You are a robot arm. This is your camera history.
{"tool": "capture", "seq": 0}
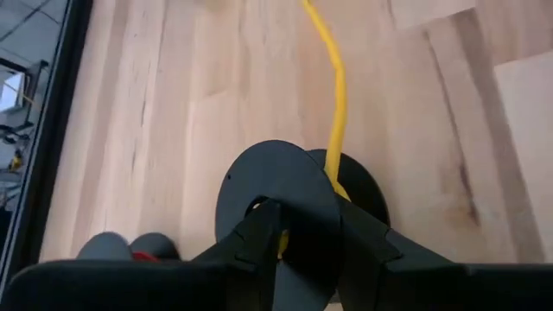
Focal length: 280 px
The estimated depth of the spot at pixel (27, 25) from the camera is 271 cm.
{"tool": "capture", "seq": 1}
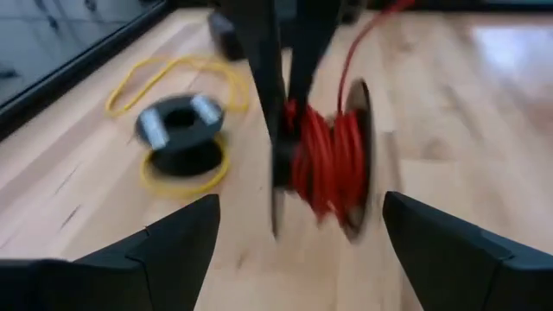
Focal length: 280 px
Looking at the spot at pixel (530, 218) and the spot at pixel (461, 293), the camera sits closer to the spot at pixel (461, 293).
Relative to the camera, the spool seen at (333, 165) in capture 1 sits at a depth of 10 cm.
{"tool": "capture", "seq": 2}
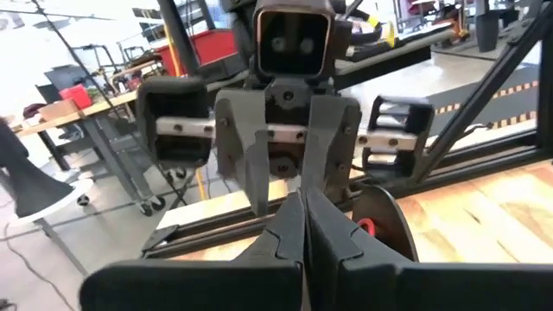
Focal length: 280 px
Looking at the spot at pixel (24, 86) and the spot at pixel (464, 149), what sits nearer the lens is the spot at pixel (464, 149).
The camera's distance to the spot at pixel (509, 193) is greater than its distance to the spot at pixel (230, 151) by 23 cm.
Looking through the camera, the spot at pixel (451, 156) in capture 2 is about 49 cm away.
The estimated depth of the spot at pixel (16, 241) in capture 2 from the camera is 276 cm.
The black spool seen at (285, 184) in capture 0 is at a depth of 10 cm.
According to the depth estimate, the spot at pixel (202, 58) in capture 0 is 20 cm from the camera.
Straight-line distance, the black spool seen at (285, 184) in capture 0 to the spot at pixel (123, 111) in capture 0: 21 cm.
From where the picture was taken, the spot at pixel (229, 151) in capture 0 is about 17 cm away.
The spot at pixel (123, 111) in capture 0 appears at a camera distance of 24 cm.
